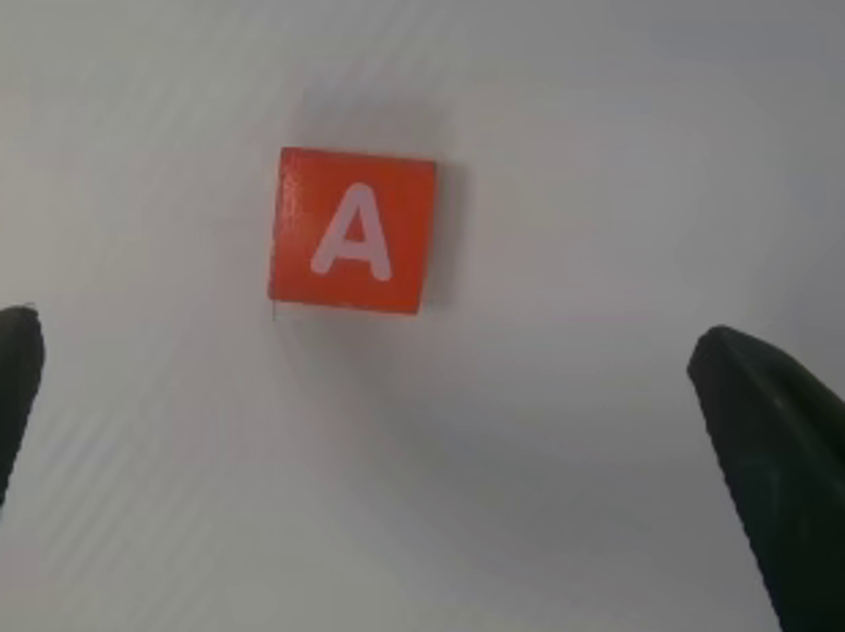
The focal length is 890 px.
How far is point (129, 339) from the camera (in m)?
0.193
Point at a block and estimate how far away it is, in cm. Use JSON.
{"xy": [352, 230], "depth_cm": 17.0}
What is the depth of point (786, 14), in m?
0.171
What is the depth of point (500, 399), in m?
0.191
